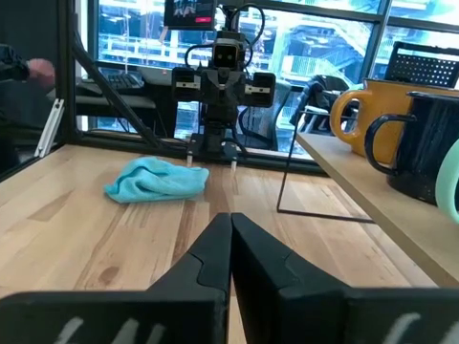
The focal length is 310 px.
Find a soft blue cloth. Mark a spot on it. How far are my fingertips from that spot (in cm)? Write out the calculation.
Where the fingertips would meet: at (233, 225), depth: about 10.9 cm
Soft blue cloth: at (152, 181), depth: about 52.5 cm
Forward = object depth - fingertip depth = 52.5 - 10.9 = 41.6 cm
Right of the fingertips: about -9.6 cm
Down from the fingertips: about -0.4 cm
Distance = sqrt(forward^2 + right^2 + down^2) = sqrt(41.6^2 + (-9.6)^2 + (-0.4)^2) = 42.7 cm
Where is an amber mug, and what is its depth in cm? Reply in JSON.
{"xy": [383, 98], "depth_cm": 36.8}
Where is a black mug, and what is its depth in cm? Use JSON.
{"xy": [441, 114], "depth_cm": 25.2}
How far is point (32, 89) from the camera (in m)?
0.777
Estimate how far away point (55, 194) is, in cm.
51.3
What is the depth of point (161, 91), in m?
1.112
